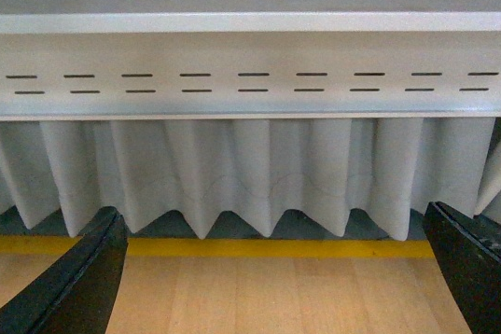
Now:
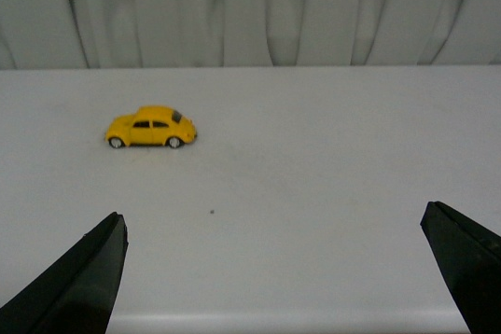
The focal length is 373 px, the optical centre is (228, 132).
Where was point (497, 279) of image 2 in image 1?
on the gripper
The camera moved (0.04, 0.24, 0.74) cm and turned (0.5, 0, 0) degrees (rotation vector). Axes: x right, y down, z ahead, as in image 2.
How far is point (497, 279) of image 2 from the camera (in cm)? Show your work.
Match in image 1: it moves with the camera, so can't triangulate
Estimated depth ≈ 7.4 cm
